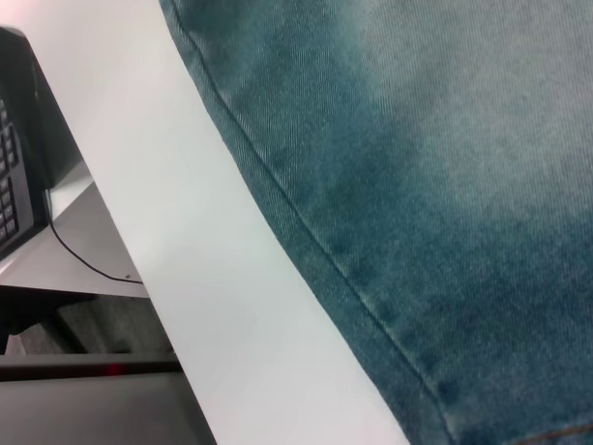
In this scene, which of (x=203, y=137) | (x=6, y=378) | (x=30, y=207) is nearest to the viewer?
(x=203, y=137)

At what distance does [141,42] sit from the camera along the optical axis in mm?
383

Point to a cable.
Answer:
[87, 264]

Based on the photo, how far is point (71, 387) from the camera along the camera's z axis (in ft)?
2.075

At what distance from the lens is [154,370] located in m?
0.772

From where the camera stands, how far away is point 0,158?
0.891 meters

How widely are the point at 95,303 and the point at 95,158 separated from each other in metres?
1.698

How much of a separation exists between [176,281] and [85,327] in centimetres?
179.8

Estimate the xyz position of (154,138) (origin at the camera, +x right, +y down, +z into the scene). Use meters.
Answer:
(-0.087, -0.051, 0.361)

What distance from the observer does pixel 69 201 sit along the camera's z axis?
847 millimetres

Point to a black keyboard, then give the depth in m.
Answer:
(5, 175), 0.880 m

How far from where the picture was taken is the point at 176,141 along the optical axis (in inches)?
13.76

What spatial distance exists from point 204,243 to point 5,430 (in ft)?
1.131

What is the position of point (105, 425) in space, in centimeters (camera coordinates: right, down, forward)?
(-19.8, 21.1, 61.8)

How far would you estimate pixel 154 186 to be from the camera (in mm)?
355

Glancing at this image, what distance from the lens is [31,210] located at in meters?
0.835

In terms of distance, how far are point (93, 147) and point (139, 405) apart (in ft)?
1.262

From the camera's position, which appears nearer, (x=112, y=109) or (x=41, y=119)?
(x=112, y=109)

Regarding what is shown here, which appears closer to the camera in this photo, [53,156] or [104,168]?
[104,168]
